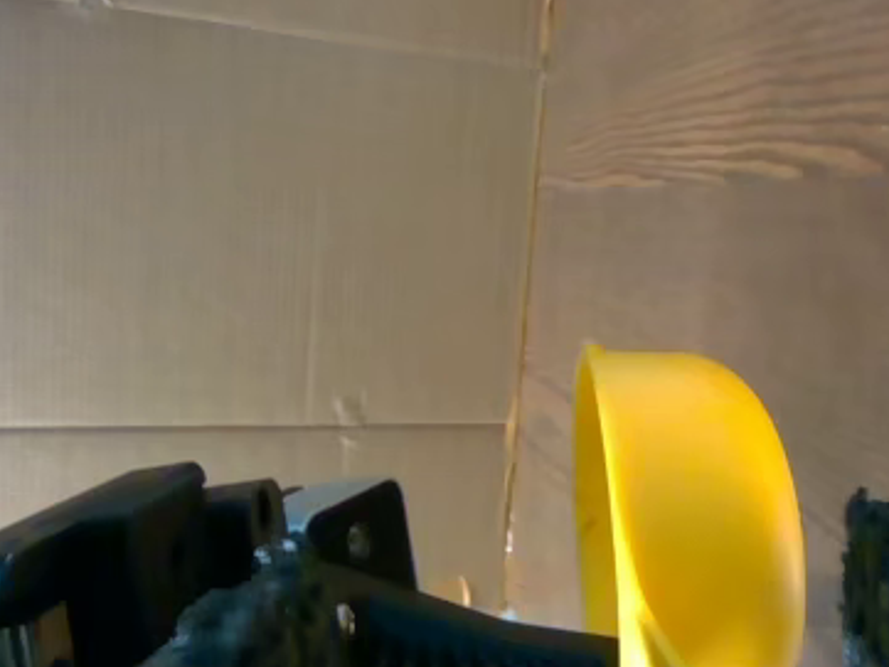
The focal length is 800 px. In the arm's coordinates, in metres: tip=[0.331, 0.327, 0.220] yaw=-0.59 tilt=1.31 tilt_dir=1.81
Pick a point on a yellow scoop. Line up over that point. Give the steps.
Yellow scoop: pixel (690, 520)
Spot straight below the gripper: (647, 602)
Offset right in the picture ≈ -0.009 m (measured in the arm's xy plane; from this camera angle, the point appears right of the landing spot)
Offset up in the picture ≈ 0.010 m
Picture right, in the arm's axes = (cos(yaw), sin(yaw)) = (cos(-0.59), sin(-0.59)) = (0.831, -0.556)
Picture up, in the arm's axes = (-sin(yaw), cos(yaw)) = (0.556, 0.831)
Move = offset right × picture right + offset up × picture up = -0.009 × (0.831, -0.556) + 0.010 × (0.556, 0.831) = (-0.002, 0.013) m
New position = tip + move = (0.331, 0.327) + (-0.002, 0.013) = (0.329, 0.340) m
Length of the move = √((-0.002)² + 0.013²) = 0.013 m
Lined up to begin with (within 0.02 m)? 0.013 < 0.02, so yes
